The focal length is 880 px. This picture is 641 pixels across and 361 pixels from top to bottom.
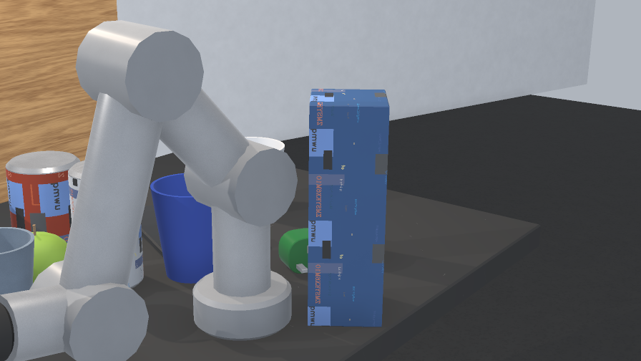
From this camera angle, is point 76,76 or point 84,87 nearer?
point 84,87

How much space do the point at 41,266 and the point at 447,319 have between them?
1.823 metres

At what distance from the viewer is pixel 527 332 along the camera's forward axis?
242.4 cm

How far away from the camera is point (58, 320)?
65.7 cm

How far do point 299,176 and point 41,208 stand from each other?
42.8cm

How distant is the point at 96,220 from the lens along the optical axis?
0.666m

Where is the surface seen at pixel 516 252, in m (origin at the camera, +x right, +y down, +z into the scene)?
(0.225, 0.083, 1.013)

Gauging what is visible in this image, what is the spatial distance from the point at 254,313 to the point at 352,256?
0.326 ft

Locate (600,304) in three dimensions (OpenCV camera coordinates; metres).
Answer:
(0.827, 0.366, 2.598)

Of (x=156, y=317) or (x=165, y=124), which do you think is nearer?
(x=165, y=124)

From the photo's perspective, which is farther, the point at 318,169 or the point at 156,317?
the point at 156,317

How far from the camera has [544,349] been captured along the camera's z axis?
7.662 feet

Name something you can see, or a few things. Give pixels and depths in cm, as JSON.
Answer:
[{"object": "cup", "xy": [182, 230], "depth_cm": 86.1}, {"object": "box", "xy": [347, 206], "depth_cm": 76.4}]

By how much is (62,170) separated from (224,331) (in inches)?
10.08

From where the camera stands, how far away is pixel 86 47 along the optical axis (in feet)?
2.199

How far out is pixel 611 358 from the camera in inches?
90.22

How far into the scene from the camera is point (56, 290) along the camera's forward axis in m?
0.673

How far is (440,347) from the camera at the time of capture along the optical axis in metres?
2.336
